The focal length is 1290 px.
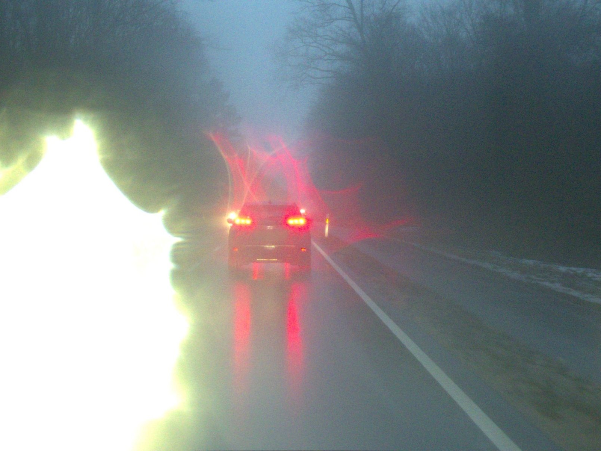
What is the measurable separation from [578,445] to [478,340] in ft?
20.4

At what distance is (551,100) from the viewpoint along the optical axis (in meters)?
45.0

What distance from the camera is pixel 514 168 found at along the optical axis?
195 ft

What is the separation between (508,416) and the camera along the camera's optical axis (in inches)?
358

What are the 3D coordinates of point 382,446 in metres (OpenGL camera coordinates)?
(0.52, -1.38, -8.14)

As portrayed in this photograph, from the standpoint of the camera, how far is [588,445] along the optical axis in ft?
27.8

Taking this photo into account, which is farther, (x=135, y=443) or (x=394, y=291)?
(x=394, y=291)

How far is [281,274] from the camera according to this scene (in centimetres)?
2598

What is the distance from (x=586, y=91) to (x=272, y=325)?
21918 mm

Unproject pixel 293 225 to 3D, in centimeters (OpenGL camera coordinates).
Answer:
(-15, 0, -2597)

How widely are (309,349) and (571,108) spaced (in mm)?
22397

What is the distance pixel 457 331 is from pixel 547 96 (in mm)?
30320

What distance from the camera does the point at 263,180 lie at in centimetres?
2608

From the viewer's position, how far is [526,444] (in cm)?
800

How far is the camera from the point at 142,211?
5771cm

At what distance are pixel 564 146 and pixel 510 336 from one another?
29298 mm

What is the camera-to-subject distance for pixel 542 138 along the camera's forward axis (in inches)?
1754

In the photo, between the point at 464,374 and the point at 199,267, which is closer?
the point at 464,374

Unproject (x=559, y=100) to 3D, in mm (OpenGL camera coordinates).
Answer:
(9085, 4355, -45155)

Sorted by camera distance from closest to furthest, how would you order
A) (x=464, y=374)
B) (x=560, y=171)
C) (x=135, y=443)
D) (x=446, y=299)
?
1. (x=135, y=443)
2. (x=464, y=374)
3. (x=446, y=299)
4. (x=560, y=171)

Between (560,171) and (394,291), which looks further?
(560,171)

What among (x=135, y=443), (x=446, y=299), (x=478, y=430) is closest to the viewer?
(x=135, y=443)

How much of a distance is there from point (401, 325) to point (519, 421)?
708 cm
